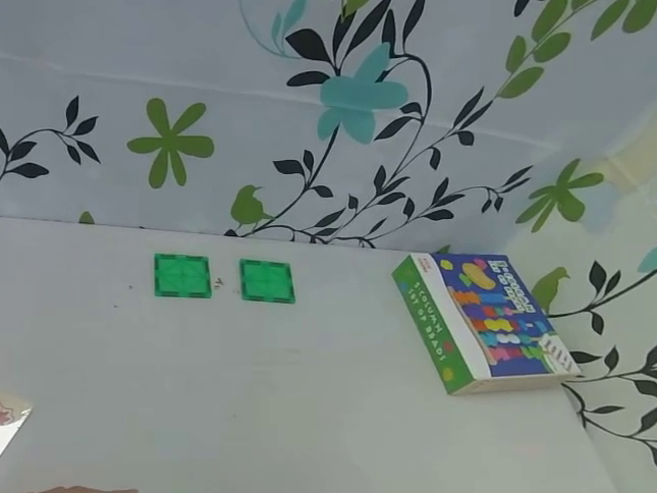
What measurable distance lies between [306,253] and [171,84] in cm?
34.2

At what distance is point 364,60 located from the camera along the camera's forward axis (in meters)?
0.563

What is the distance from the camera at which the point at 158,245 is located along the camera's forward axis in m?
0.659

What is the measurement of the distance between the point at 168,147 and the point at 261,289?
240 mm

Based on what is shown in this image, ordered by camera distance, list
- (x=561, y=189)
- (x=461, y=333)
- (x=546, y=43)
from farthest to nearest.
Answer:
(x=561, y=189)
(x=461, y=333)
(x=546, y=43)

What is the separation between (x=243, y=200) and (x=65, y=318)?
292 mm

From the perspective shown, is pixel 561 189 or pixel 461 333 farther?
pixel 561 189

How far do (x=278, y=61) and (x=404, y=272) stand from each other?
1.247 feet

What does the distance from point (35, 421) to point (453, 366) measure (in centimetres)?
50.7

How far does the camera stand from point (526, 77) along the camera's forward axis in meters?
0.624

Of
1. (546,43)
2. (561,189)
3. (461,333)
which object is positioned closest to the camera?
(546,43)

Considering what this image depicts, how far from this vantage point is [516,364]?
67.1 cm

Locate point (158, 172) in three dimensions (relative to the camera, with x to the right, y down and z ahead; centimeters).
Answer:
(-21.2, -10.4, 59.8)

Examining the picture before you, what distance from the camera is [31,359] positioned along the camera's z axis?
1.574ft

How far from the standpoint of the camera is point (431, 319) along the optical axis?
2.321 ft

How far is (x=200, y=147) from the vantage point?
1.936 feet

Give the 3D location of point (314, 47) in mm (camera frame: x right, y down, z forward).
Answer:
(-18, -225, 536)

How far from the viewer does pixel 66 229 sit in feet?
2.045

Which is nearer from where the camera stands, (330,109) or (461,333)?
(330,109)

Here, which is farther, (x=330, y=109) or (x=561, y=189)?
(x=561, y=189)

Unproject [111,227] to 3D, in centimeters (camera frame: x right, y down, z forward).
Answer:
(-30.2, -3.2, 65.0)

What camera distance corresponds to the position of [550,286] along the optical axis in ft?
2.682

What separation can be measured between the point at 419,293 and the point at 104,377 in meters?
0.447
